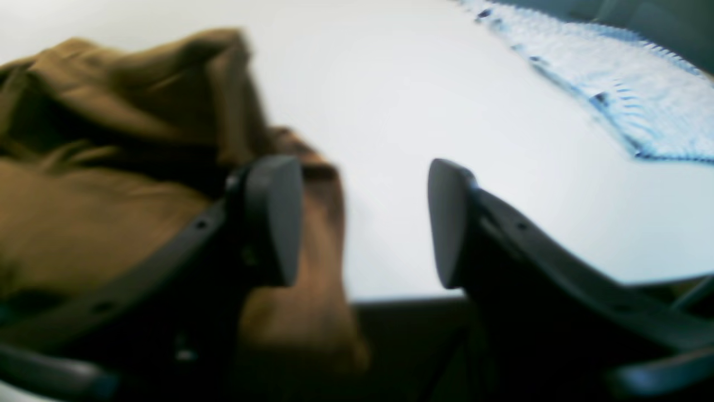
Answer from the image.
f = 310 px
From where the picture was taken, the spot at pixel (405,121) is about 301 mm away.
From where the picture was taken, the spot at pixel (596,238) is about 244 mm away.
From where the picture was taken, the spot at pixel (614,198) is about 289 mm away.
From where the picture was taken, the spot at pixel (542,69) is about 474 mm away.
